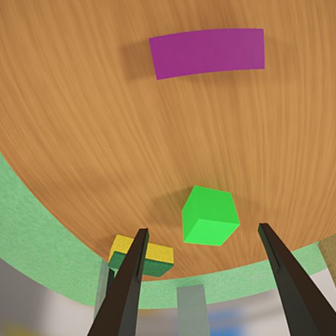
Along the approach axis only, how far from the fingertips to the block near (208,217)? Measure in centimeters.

6 cm

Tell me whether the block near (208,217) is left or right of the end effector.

Right

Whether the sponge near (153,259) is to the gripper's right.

No

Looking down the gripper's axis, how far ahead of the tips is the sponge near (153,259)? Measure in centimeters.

10 cm

